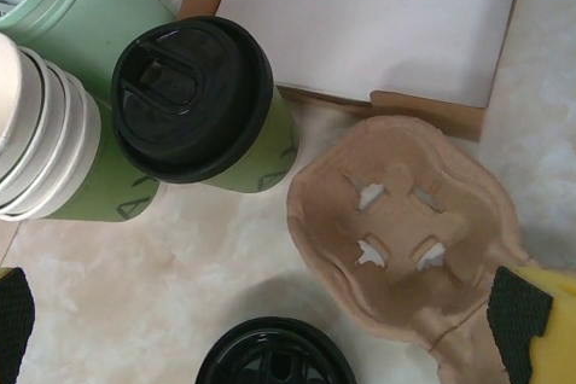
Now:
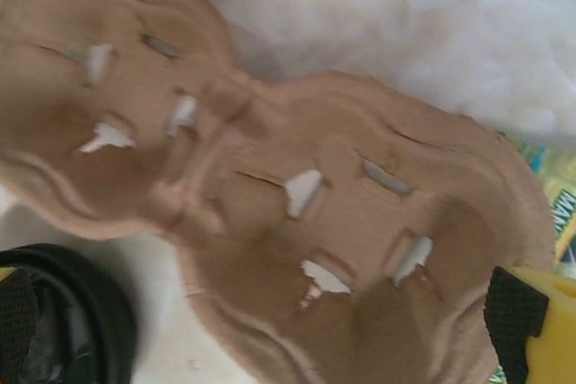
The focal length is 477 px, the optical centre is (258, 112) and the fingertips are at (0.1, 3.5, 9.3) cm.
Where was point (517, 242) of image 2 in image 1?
out of view
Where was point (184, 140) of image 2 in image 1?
[446, 280]
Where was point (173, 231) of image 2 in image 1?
[437, 349]
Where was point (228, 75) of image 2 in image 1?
[510, 249]
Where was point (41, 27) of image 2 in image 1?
[352, 163]
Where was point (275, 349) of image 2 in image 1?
out of view
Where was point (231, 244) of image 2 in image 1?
[472, 375]
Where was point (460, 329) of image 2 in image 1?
out of view
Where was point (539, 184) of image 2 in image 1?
out of view
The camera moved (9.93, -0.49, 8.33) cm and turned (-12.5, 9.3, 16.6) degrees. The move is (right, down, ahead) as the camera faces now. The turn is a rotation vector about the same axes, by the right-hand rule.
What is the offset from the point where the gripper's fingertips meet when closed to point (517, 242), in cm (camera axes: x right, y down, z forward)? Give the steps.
In image 1: out of view, so can't triangulate
Estimated depth ≈ 14.1 cm
Right of the camera = (x - centre x) * depth / focal length = (517 - 258) * 14.1 / 477 = 7.7 cm
Down from the camera = (y - centre y) * depth / focal length = (242 - 112) * 14.1 / 477 = 3.8 cm
Offset = (right, down, depth) - fingertips = (7.7, 3.8, 14.1) - (0.1, 3.5, 9.3) = (7.6, 0.3, 4.8) cm
Between the fingers? no
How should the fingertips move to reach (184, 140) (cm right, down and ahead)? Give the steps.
In image 1: (446, 280)
Lens distortion: small
With the camera's turn undone = (446, 280) rotated by (12.5, -9.3, -16.6) degrees = (378, 122)
Parallax in x = 378 - 184 = 194 px
Pixels from centre = 378 - 258 = 120 px
Depth = (focal length * move right - pixels from centre * move ahead) / parallax = (477 * 9.93 - 120 * 8.33) / 194 = (4736.61 - 999.6) / 194 = 3737.01 / 194 = 19.3 cm
Right of the camera = (x - centre x) * depth / focal length = (184 - 258) * 19.3 / 477 = -3.0 cm
Down from the camera = (y - centre y) * depth / focal length = (140 - 112) * 19.3 / 477 = 1.1 cm
Offset = (right, down, depth) - fingertips = (-3.0, 1.1, 19.3) - (0.1, 3.5, 9.3) = (-3.1, -2.4, 10.0) cm
Between the fingers? no
